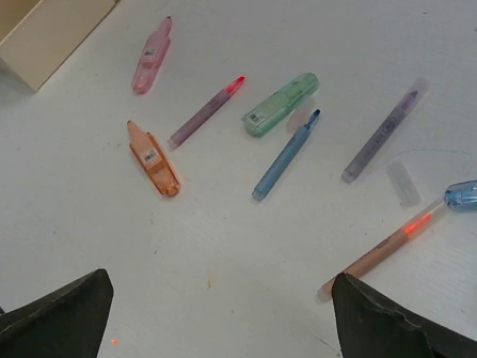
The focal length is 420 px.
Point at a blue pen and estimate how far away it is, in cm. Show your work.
Position in the image: (295, 144)
Opposite edges: (255, 199), (320, 110)
Span in pixels = sqrt((320 - 255)**2 + (199 - 110)**2) = 110 px
Physical span ~ 10.7 cm
Depth = focal length * physical span / span in pixels = 420 * 10.7 / 110 = 40.9 cm
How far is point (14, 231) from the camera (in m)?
0.448
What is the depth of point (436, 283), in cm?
30.7
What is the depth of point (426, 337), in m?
0.088
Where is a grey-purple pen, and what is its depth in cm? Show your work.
Position in the image: (221, 98)
Opposite edges: (169, 146), (243, 76)
Span in pixels = sqrt((243 - 169)**2 + (146 - 76)**2) = 102 px
Physical span ~ 10.7 cm
Depth = focal length * physical span / span in pixels = 420 * 10.7 / 102 = 44.1 cm
